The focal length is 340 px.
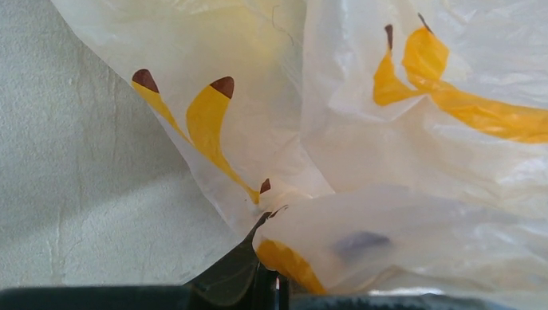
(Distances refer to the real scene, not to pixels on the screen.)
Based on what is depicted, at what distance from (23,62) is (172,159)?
7.0 centimetres

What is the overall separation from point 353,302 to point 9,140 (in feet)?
0.51

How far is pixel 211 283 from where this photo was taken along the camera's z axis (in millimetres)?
76

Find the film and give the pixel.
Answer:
(434, 58)

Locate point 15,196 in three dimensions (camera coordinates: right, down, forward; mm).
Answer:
(-106, 17, 147)

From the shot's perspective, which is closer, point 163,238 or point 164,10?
point 164,10

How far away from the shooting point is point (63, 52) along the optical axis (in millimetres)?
139

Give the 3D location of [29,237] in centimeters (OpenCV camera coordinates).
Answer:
(-10.6, 3.6, 15.5)

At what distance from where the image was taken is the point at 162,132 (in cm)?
16.9

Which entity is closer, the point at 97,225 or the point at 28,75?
the point at 28,75

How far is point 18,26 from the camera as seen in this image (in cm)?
13.0

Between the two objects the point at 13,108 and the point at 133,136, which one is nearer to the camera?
the point at 13,108

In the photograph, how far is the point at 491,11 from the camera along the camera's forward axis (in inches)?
7.92

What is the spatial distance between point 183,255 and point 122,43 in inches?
4.64

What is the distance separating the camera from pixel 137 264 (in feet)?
0.61

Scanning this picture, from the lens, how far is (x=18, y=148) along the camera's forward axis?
14.2cm

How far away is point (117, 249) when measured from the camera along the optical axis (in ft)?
0.58

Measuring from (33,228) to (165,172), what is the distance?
0.194 ft
